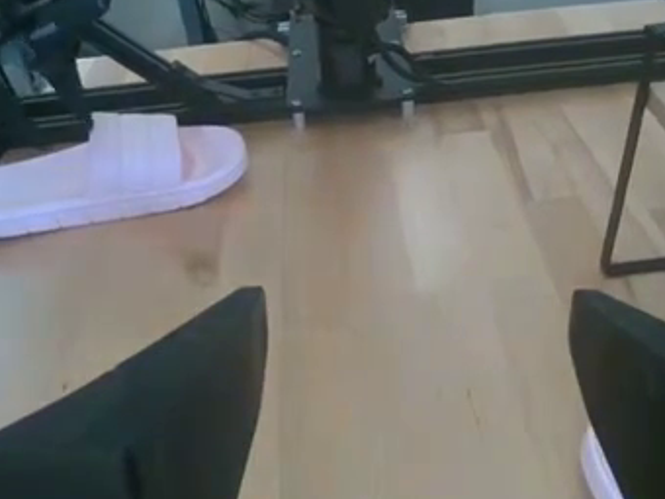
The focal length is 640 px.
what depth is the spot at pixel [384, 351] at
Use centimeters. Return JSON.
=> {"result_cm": 41.3}
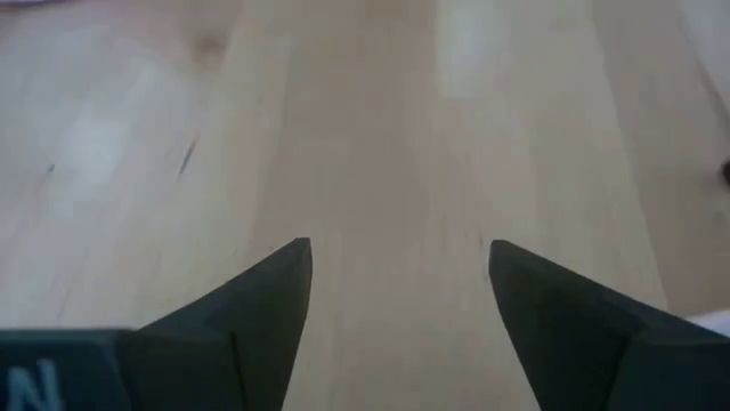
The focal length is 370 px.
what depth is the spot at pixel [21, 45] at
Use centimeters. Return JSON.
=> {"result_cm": 29.2}
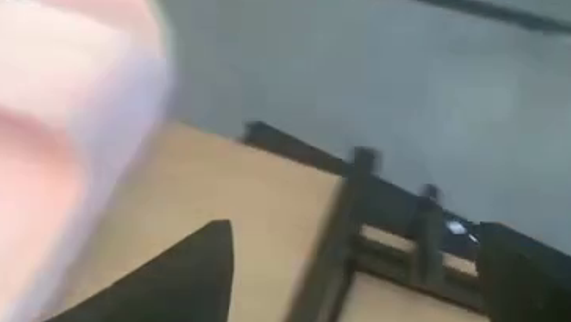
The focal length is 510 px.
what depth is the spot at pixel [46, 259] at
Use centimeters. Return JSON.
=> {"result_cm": 21.5}
